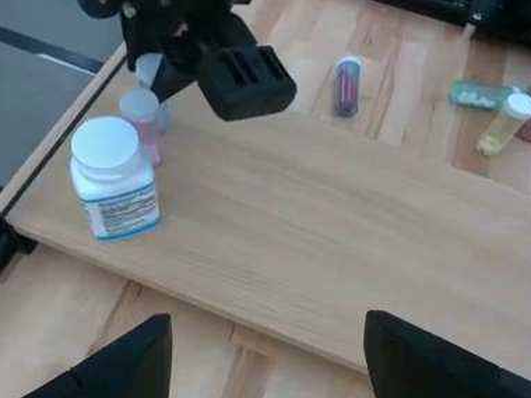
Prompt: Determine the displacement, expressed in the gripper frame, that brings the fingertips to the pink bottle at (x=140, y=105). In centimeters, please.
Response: left 7.0 cm, up 4.6 cm, forward 22.8 cm

